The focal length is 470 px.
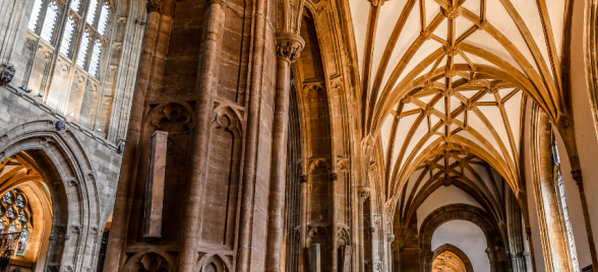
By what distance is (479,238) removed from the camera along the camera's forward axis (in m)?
24.3

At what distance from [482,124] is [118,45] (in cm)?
1284

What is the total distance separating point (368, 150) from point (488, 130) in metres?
7.47

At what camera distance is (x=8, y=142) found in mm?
10922

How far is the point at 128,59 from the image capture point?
49.4ft

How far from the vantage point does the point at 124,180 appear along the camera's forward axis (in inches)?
156

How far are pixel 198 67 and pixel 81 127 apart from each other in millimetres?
10200

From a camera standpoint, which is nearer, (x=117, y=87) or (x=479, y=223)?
(x=117, y=87)

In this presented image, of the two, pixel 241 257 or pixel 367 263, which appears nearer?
pixel 241 257

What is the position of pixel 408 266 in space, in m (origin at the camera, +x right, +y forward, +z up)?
(5.55, 22.88, -6.67)

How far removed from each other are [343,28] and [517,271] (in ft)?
47.9

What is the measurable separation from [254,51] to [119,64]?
450 inches

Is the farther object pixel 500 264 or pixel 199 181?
pixel 500 264

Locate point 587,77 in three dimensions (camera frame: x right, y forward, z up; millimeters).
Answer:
(5700, 9234, 1114)

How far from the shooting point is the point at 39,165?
12620 mm

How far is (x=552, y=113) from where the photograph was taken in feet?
36.2

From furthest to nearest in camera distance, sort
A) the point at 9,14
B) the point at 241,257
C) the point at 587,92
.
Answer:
the point at 9,14 > the point at 587,92 > the point at 241,257

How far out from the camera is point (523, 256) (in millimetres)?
19444

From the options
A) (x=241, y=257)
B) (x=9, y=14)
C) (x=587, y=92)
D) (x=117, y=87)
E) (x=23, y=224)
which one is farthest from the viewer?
(x=23, y=224)

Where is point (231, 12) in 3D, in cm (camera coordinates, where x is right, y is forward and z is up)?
(-68, 493, 123)

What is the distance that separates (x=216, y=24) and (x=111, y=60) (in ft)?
37.9

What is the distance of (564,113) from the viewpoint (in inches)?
420

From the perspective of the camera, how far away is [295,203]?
9.59m
